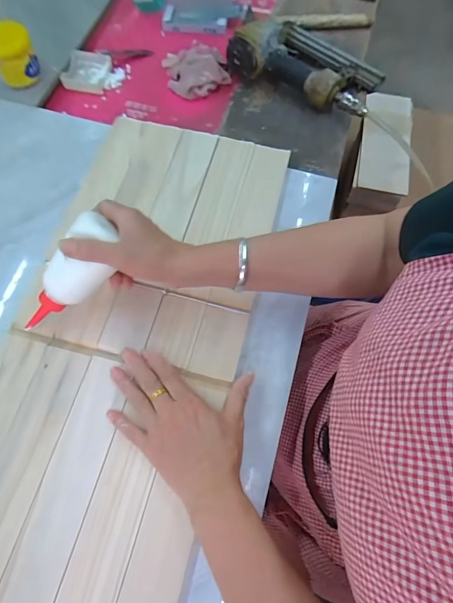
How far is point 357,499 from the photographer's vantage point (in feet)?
0.63

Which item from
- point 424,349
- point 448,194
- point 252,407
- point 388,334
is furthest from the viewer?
point 252,407

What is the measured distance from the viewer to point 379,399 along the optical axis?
18.9cm

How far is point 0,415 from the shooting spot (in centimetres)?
35.6

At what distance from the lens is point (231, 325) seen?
40.9 centimetres

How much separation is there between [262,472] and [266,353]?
0.13 meters

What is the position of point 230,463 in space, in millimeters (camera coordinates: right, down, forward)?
(4, 155, 303)

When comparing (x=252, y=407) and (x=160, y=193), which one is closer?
(x=252, y=407)

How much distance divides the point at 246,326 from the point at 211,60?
48.3 centimetres

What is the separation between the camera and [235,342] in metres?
0.40

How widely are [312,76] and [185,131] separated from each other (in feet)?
0.73

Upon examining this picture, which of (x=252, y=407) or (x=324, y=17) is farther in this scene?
(x=324, y=17)

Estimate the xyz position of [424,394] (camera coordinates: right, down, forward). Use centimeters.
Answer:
(9.8, 4.7, 16.2)

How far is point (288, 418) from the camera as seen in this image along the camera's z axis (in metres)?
0.41

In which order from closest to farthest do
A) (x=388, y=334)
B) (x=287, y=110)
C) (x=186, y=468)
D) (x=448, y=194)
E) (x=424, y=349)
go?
(x=424, y=349)
(x=388, y=334)
(x=448, y=194)
(x=186, y=468)
(x=287, y=110)

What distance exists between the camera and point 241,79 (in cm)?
58.9

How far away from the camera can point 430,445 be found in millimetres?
156

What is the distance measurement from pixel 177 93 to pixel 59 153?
0.24 m

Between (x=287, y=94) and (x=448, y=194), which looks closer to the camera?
(x=448, y=194)

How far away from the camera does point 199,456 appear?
11.91 inches

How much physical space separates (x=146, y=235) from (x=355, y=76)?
497 millimetres

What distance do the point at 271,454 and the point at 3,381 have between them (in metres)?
0.33

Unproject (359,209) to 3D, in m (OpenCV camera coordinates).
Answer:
(0.294, -0.204, 0.738)
